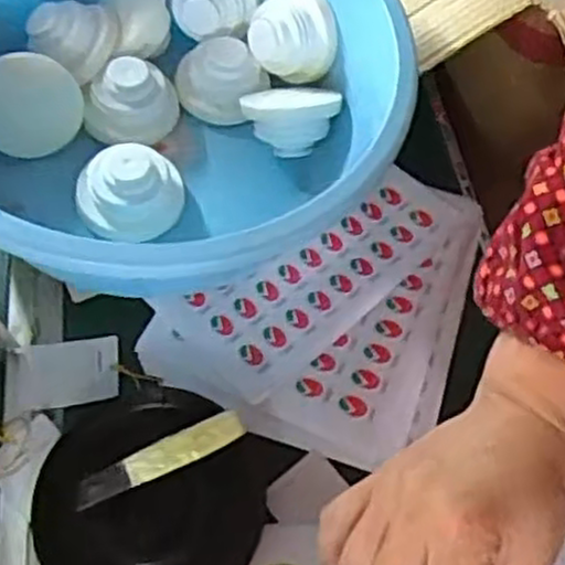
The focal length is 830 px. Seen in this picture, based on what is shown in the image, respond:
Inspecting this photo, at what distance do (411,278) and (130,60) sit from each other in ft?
0.928

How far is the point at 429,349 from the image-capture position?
1.949ft

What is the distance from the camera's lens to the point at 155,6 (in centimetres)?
70.0

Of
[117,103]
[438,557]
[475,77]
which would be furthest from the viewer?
[475,77]

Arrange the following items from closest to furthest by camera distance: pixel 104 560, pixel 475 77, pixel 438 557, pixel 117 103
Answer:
1. pixel 438 557
2. pixel 104 560
3. pixel 117 103
4. pixel 475 77

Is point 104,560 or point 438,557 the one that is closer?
point 438,557

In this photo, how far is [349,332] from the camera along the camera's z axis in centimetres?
59.9

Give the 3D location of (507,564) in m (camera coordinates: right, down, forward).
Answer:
(0.096, 0.120, 0.361)

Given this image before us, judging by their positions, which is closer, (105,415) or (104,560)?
(104,560)

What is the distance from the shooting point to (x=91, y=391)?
0.582 metres

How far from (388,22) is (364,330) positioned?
229mm

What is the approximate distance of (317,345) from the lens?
592 mm

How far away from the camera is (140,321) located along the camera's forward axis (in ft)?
2.002

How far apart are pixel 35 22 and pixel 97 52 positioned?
2.19 inches

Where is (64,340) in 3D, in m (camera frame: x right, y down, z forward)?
(-0.158, 0.041, 0.605)

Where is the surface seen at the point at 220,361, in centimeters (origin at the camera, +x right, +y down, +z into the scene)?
(-4.4, 5.5, 58.6)

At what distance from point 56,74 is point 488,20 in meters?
0.339

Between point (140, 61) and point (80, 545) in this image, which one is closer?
point (80, 545)

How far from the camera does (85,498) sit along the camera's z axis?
1.720ft

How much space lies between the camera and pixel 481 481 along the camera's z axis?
35.6 cm

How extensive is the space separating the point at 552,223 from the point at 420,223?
280 millimetres

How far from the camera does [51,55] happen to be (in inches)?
24.94

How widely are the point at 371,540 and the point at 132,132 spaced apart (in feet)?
1.307
